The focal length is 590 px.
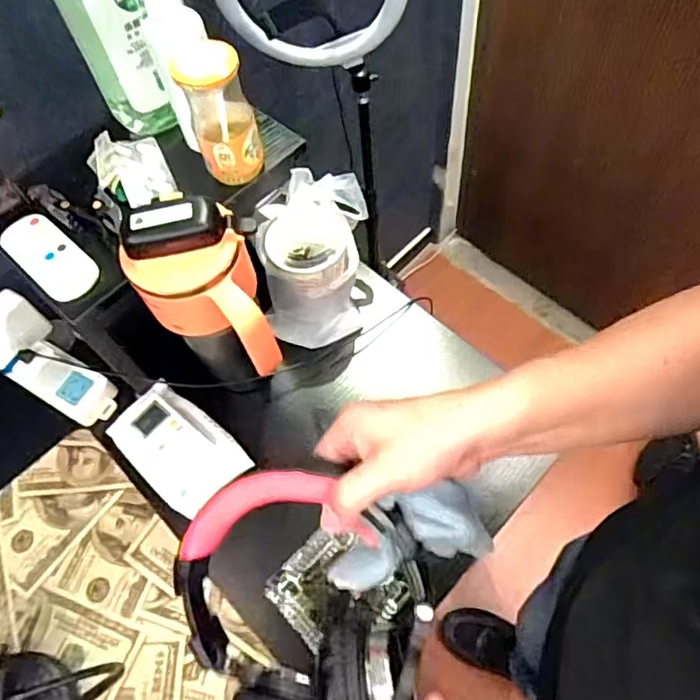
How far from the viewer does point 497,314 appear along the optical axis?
1900 millimetres

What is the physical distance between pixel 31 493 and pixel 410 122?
1.091 metres

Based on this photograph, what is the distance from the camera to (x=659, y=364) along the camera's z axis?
15.06 inches

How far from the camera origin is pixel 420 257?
5.933 ft

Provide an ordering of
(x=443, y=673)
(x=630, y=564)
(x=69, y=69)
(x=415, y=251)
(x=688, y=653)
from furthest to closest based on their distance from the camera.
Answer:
1. (x=415, y=251)
2. (x=443, y=673)
3. (x=69, y=69)
4. (x=630, y=564)
5. (x=688, y=653)

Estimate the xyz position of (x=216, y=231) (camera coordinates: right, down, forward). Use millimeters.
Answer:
(-108, -96, 474)

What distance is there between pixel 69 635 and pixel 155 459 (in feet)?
0.576

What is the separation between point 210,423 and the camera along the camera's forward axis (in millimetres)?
652

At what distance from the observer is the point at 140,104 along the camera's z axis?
0.603 meters

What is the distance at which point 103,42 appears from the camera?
1.769ft

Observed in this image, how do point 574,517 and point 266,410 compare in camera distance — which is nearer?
point 266,410

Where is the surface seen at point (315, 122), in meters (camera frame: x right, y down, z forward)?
(-0.054, -0.363, 0.915)

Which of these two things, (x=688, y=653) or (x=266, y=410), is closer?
(x=688, y=653)

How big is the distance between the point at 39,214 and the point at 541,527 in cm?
118.5

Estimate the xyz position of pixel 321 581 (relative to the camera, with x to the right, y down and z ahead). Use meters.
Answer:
(-0.027, 0.225, 0.597)

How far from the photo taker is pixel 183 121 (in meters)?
0.606

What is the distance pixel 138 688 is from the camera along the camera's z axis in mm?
571

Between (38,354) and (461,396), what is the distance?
1.563 feet

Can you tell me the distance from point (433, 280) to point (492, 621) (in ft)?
3.141

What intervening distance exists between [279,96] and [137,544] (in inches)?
25.24

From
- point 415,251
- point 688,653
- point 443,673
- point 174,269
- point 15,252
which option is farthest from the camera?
point 415,251

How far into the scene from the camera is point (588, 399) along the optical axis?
0.382m

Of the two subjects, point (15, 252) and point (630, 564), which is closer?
point (630, 564)
